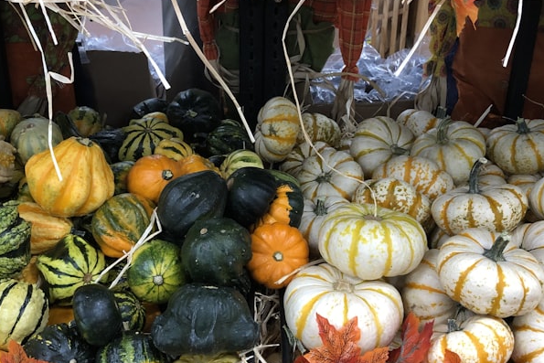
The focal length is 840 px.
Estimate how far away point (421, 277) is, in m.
0.792
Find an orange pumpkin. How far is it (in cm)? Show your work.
Location: (277, 254)
Edges: (264, 285), (289, 225)
Apparent size = sqrt((289 - 264)^2 + (285 - 225)^2) = 65 px
Real size: about 6.3 cm
Distance from the camera = focal length * real size / apparent size = 840 * 6.3 / 65 = 81.4 cm
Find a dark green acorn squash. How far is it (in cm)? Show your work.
Location: (205, 322)
Edges: (151, 325), (254, 318)
Apparent size = sqrt((254 - 151)^2 + (325 - 318)^2) = 103 px
Real size: about 9.0 cm
Distance from the camera = focal length * real size / apparent size = 840 * 9.0 / 103 = 73.4 cm
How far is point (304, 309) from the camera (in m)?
0.747
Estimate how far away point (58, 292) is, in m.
0.789
